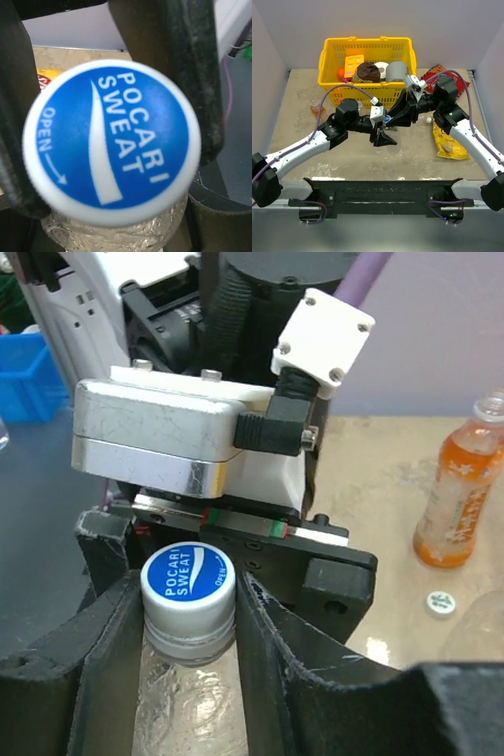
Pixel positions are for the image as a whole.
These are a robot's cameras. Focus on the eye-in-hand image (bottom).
my fingertips and the orange bottle @ (x=459, y=492), less than 20 cm apart? (yes/no) No
